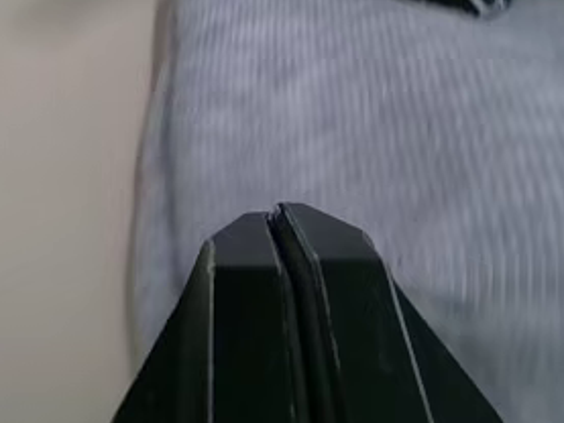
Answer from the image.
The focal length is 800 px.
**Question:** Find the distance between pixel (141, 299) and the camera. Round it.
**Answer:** Maybe 11 centimetres.

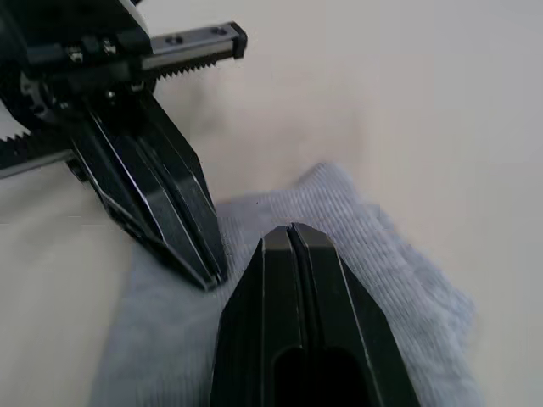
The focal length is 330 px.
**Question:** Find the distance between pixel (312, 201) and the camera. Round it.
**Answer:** Maybe 11 centimetres.

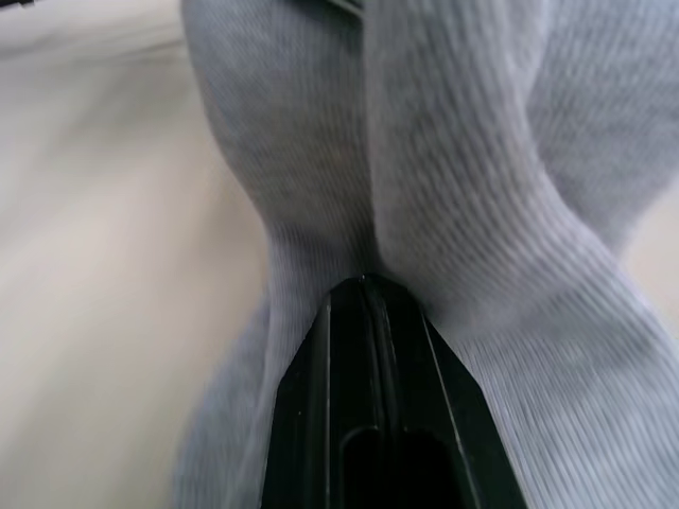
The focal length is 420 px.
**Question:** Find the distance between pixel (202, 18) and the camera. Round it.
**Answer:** Maybe 7 centimetres.

